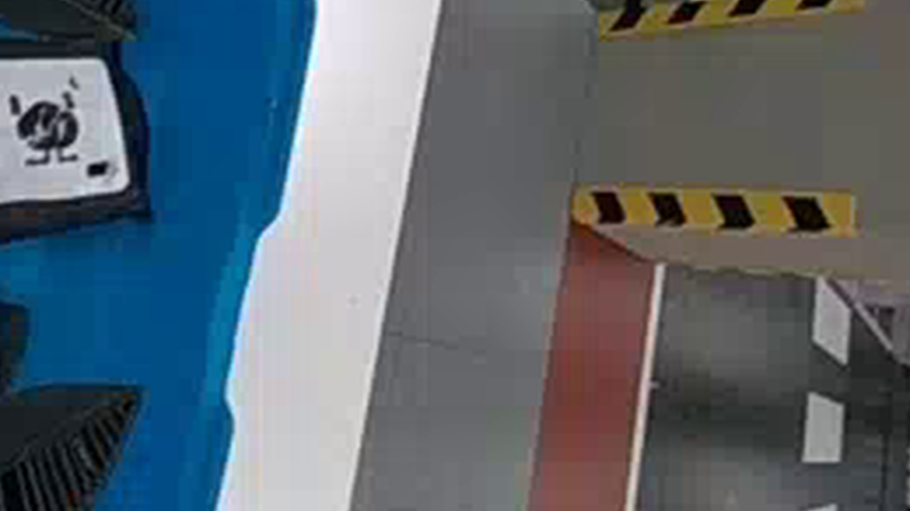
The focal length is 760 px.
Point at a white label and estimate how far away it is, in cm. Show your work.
Position in the image: (36, 113)
Edges: (26, 60), (46, 202)
Size in pixels = √((46 - 26)² + (202 - 60)²) = 143 px
Real size ≈ 5.2 cm
Distance = focal length · real size / size in pixels = 760 · 5.2 / 143 = 27.6 cm
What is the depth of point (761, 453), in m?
4.714
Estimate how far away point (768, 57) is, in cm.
219.7
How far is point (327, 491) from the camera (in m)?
0.483
